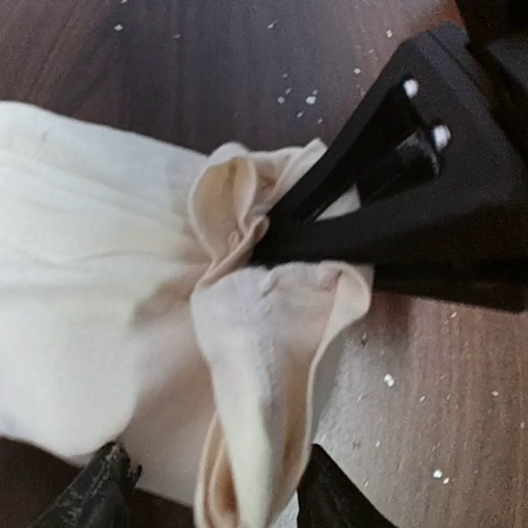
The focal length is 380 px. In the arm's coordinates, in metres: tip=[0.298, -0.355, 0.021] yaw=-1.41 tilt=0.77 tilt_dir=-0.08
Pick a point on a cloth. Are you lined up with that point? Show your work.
Cloth: pixel (41, 263)
Going straight down, the gripper lands at: (213, 464)
Error right in the picture ≈ -0.052 m
Error up in the picture ≈ 0.056 m
Picture right, in the arm's axes = (cos(yaw), sin(yaw)) = (cos(-1.41), sin(-1.41)) = (0.160, -0.987)
Picture up, in the arm's axes = (-sin(yaw), cos(yaw)) = (0.987, 0.160)
Move = error right × picture right + error up × picture up = -0.052 × (0.160, -0.987) + 0.056 × (0.987, 0.160) = (0.047, 0.060) m
New position = tip + move = (0.298, -0.355) + (0.047, 0.060) = (0.345, -0.295) m
Distance to move = √(0.047² + 0.060²) = 0.076 m
Lined up (within 0.02 m)? 0.076 ≥ 0.02, so no
